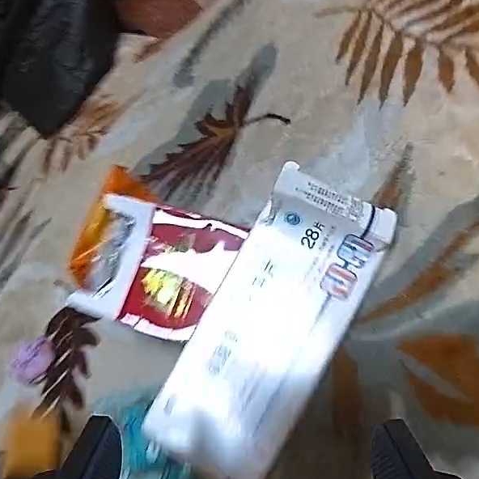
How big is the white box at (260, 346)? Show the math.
Real size: about 11.9 cm
Edge pixels: (193, 468), (346, 193)
Size in the image = sqrt((346 - 193)^2 + (468 - 193)^2) = 315 px
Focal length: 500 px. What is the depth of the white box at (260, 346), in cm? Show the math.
Distance = focal length * real size / size in the image = 500 * 11.9 / 315 = 18.9 cm
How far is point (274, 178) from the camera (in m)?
0.257
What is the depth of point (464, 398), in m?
0.156
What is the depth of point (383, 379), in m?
0.178
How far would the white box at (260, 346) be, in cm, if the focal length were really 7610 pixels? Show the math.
Distance = focal length * real size / size in the image = 7610 * 11.9 / 315 = 287.5 cm
